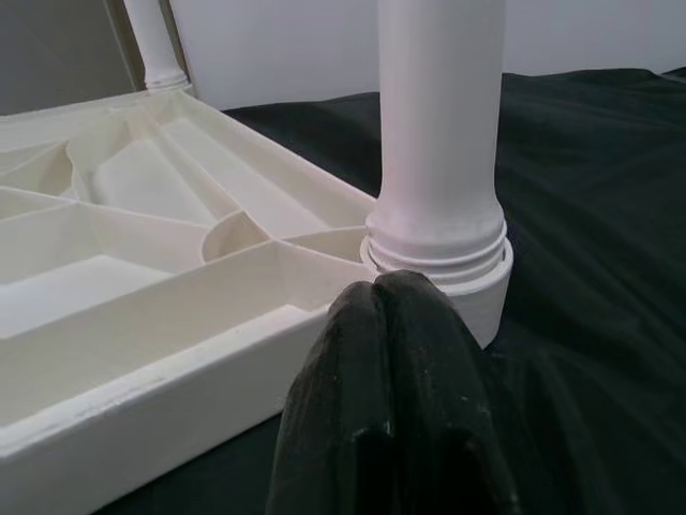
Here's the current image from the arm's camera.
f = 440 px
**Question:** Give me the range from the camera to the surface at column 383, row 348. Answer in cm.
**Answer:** Maybe 6.7 cm.

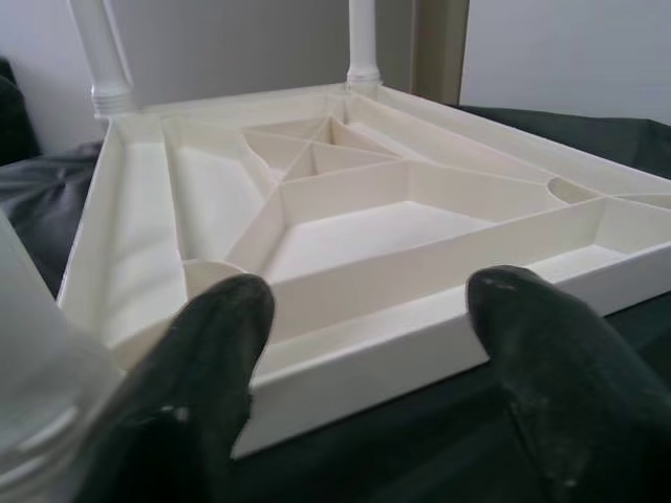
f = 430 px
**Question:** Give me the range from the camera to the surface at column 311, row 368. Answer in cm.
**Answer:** Maybe 11.5 cm.

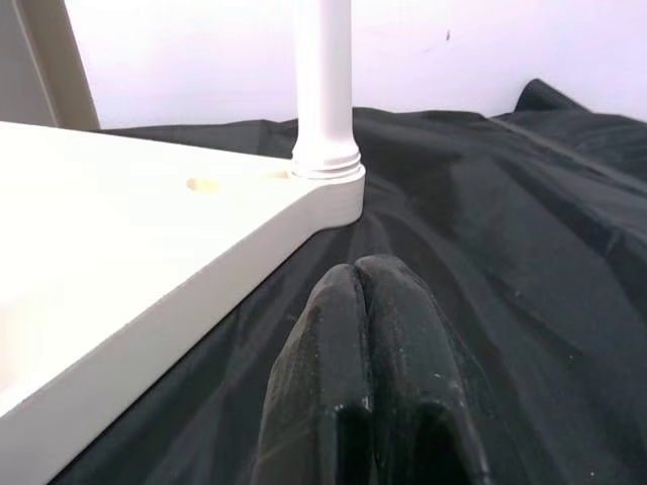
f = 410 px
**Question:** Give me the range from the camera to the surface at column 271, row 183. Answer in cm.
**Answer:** Maybe 30.6 cm.

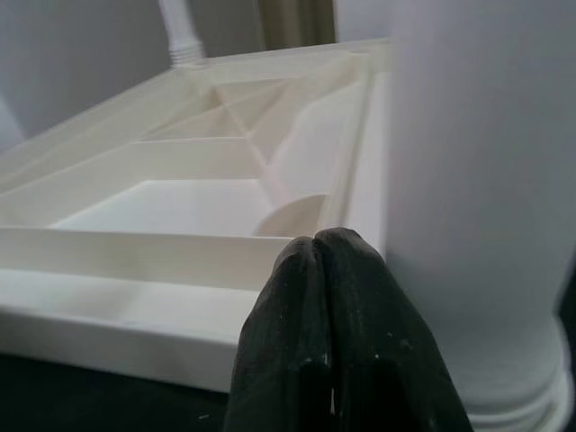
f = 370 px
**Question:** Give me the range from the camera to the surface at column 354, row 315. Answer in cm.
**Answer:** Maybe 6.2 cm.

